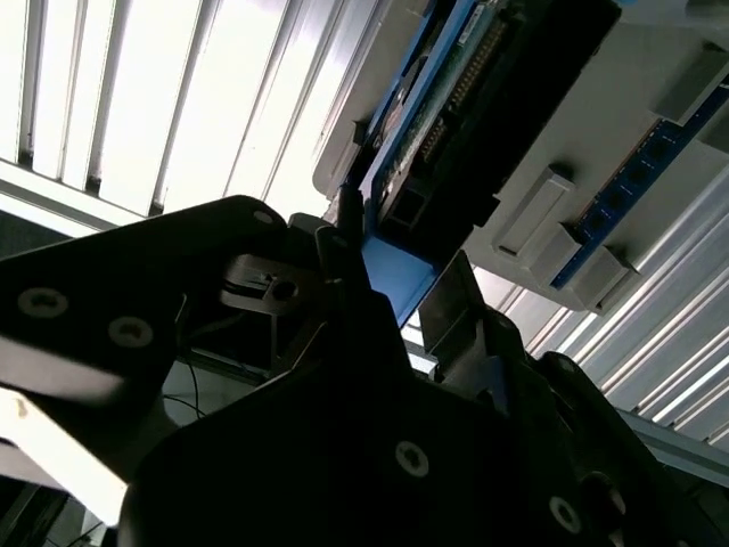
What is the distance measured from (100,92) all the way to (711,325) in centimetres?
42.1

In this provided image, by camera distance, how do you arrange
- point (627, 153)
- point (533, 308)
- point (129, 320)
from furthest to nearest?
point (533, 308) → point (627, 153) → point (129, 320)

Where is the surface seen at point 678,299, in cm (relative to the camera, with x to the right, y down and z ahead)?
(21.6, 1.9, 30.6)

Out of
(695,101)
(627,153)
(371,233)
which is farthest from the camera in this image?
(627,153)

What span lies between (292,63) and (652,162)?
7.65 inches

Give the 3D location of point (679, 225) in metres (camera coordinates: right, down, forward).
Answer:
(0.196, -0.028, 0.276)

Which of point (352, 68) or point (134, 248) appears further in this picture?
point (352, 68)

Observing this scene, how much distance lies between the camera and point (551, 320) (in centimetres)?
31.9

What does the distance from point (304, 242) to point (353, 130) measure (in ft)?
0.483

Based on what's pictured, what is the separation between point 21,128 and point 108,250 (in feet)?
0.809

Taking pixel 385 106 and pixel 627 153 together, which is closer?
pixel 385 106

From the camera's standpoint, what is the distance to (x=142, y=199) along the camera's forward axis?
279 millimetres

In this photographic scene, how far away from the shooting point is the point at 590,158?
0.250 metres

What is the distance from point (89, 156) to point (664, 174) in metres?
0.334

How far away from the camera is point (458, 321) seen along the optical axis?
0.119 m

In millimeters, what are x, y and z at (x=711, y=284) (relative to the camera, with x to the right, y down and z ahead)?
(234, 9, 299)

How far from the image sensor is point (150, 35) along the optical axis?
22.9cm

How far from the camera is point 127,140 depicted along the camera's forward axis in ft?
0.849

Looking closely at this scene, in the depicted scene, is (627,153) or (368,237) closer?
(368,237)

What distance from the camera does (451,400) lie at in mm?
80

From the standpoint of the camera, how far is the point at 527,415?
0.079 meters

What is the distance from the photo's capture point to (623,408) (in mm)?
365

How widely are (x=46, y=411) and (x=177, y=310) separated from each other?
22 millimetres
